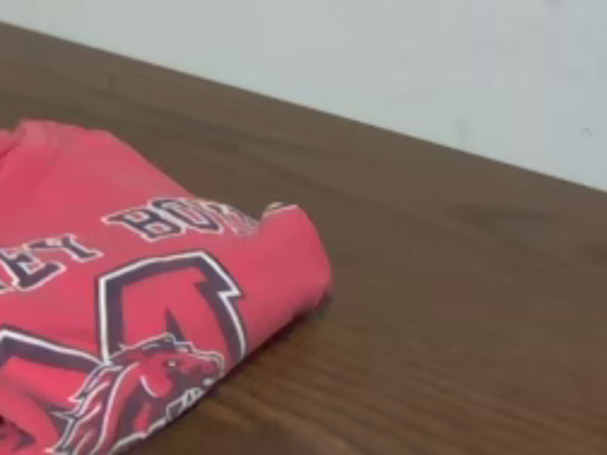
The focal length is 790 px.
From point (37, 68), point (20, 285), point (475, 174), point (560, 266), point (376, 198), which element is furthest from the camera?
point (37, 68)

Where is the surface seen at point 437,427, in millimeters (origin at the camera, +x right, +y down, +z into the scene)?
(62, 93, 363)

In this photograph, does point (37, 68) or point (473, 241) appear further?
point (37, 68)

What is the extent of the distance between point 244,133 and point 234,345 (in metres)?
0.28

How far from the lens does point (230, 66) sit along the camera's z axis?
0.68 metres

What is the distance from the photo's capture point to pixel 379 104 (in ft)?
2.14

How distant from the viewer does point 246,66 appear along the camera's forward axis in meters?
0.68

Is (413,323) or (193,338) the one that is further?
(413,323)

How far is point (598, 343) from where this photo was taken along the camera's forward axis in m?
0.44

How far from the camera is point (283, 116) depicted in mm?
646

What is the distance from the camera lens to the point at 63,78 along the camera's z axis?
0.65m

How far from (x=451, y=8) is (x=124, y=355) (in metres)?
0.40

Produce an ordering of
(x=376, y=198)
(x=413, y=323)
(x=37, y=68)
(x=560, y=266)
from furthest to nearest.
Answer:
(x=37, y=68)
(x=376, y=198)
(x=560, y=266)
(x=413, y=323)

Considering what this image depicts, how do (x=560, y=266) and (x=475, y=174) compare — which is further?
(x=475, y=174)

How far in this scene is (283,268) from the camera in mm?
390

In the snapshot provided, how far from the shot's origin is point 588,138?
0.60 m

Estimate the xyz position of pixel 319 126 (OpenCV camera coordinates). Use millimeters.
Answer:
(14, -83, 642)

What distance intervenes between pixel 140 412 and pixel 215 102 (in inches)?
14.57

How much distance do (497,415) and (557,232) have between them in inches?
8.16

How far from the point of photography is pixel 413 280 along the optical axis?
0.47 m

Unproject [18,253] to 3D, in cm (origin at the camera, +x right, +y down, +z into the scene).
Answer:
(-13.0, 1.2, 36.1)

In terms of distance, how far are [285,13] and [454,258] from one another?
0.27m

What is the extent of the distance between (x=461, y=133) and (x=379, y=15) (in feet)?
0.38
